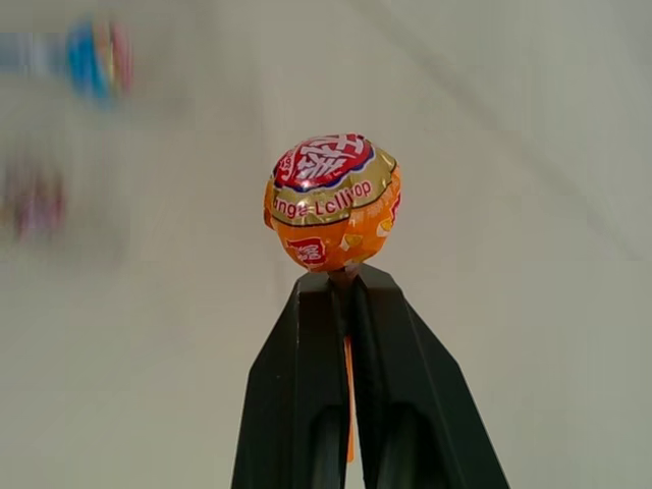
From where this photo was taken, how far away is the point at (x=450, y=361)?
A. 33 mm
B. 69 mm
B

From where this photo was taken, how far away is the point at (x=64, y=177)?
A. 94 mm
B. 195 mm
B

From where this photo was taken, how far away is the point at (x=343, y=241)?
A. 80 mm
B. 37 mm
A

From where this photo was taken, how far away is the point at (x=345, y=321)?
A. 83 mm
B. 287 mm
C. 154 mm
A

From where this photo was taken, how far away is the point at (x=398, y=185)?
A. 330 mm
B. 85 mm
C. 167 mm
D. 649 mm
B

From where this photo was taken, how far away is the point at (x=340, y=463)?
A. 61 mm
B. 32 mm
A

